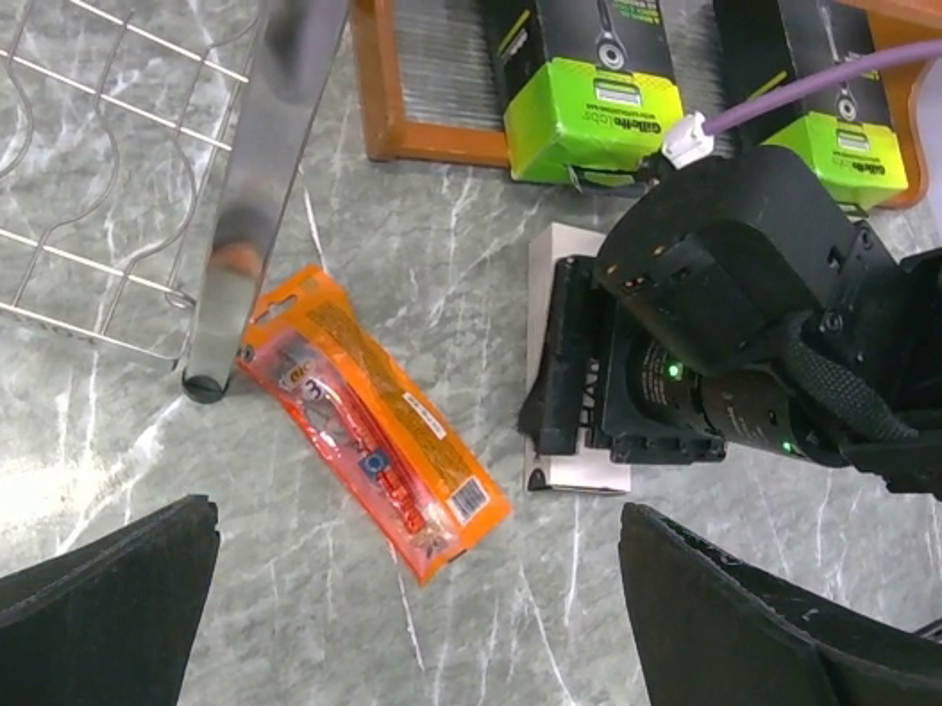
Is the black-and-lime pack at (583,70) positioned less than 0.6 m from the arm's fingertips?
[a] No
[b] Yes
b
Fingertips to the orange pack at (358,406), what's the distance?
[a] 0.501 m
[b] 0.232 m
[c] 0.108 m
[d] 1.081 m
b
